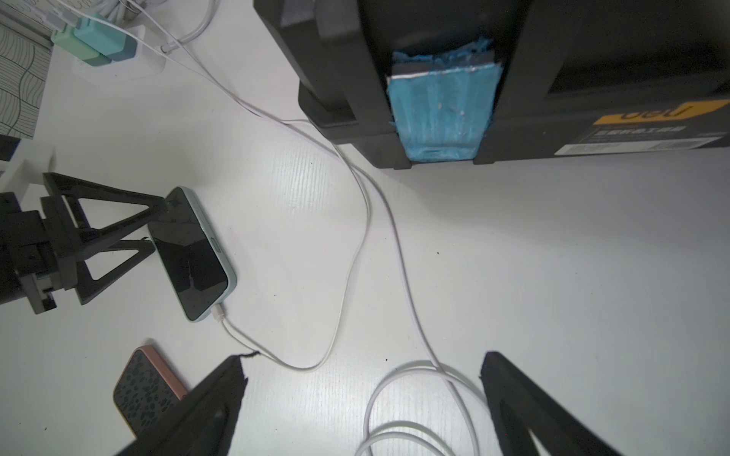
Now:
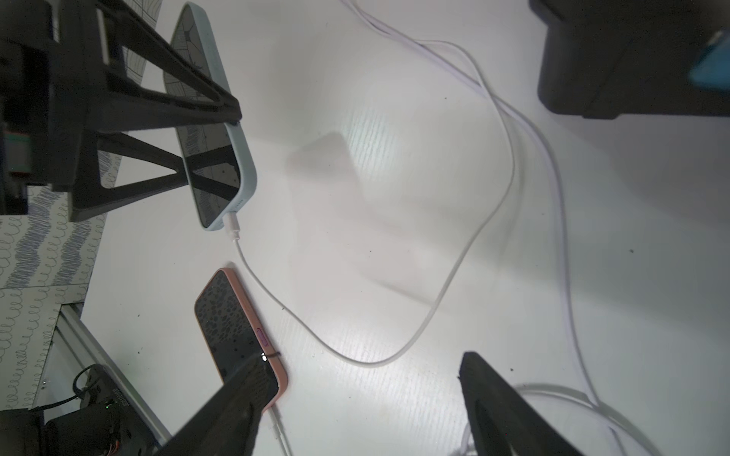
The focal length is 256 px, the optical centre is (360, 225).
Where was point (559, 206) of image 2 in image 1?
[394, 232]
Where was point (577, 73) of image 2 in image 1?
[365, 152]
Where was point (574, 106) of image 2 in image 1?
[383, 165]
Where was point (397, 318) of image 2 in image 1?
[303, 346]
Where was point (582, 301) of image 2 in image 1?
[418, 295]
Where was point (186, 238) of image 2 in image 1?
[97, 327]
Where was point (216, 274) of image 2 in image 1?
[133, 356]
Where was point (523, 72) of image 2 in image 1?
hidden
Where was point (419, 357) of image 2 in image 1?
[324, 373]
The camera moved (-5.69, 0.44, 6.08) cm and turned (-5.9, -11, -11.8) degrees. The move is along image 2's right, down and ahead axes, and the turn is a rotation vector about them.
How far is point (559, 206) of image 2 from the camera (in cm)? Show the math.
Match in image 1: (394, 232)
Lens distortion: small
With the camera's turn undone = (394, 232) rotated by (5.9, 11, 11.8) degrees = (446, 218)
Disparity in x = 446 - 559 = -113 px
Pixels from centre = 446 - 360 = 86 px
Depth = (focal length · move right - pixels from centre · move ahead) / disparity = (256 · (-5.69) - 86 · 6.08) / (-113) = (-1456.64 - 522.88) / (-113) = -1979.52 / (-113) = 17.5 cm
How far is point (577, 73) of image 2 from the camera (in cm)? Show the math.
Match in image 1: (365, 152)
Lens distortion: small, but non-square pixels can throw off triangulation
Depth ≈ 13.1 cm
